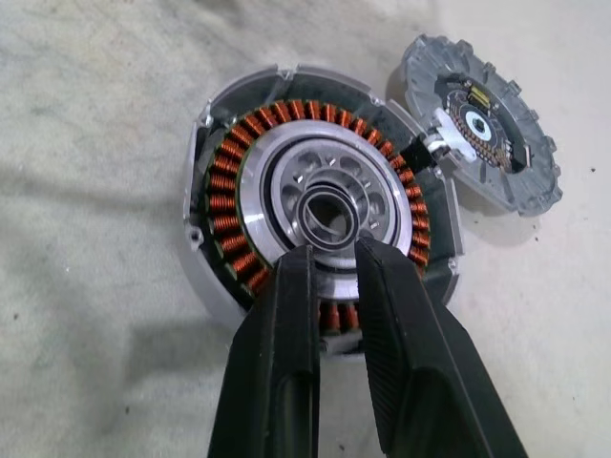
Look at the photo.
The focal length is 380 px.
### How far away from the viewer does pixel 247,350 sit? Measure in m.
The depth is 0.06 m.

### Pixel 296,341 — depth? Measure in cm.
Pixel 296,341 sits about 6 cm away.

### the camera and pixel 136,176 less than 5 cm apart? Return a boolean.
false

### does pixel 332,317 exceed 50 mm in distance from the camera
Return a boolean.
true

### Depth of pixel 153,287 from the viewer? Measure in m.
0.11 m from the camera.

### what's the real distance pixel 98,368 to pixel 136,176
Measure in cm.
Approximately 6 cm.

